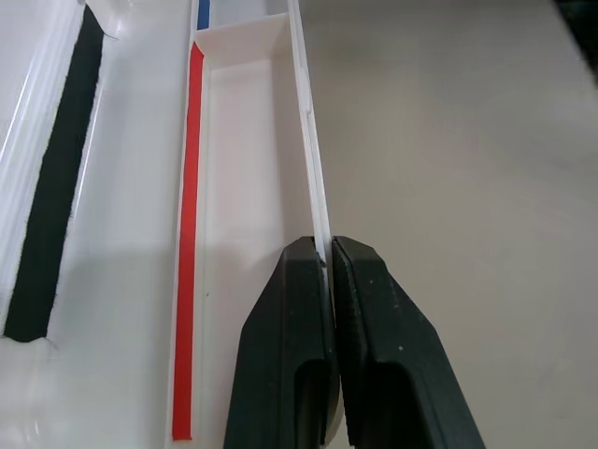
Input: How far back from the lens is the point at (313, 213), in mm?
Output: 95 mm.
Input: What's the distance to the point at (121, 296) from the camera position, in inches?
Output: 4.4 in.
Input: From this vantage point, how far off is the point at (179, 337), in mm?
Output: 102 mm.
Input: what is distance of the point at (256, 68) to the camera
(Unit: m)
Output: 0.144 m.
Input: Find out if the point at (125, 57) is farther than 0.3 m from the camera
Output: No.
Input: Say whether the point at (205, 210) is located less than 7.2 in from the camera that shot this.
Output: Yes.
